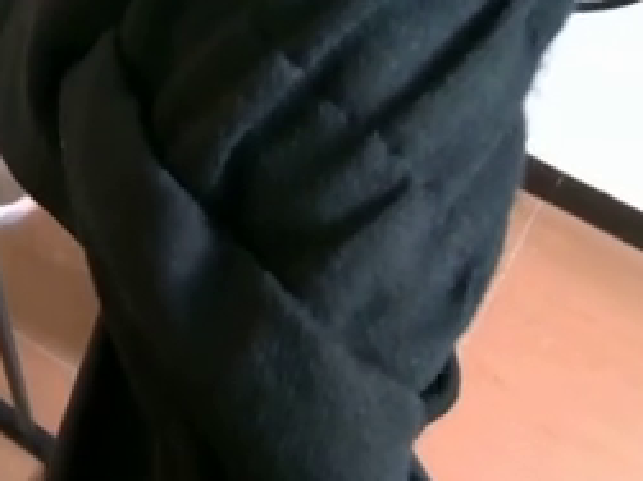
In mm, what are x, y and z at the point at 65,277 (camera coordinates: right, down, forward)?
(-445, 62, 1417)

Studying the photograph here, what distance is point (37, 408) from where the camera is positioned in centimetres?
125.4

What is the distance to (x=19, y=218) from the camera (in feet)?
4.777

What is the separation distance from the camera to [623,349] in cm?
161.9

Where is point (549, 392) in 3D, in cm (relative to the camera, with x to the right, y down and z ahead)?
(38.5, 26.7, 154.9)

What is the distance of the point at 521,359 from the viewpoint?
157.7 cm

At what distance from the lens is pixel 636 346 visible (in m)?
1.626

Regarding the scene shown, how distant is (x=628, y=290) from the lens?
66.48 inches

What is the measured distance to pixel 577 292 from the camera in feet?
5.486

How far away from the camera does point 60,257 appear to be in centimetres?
143.4

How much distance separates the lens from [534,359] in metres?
1.581
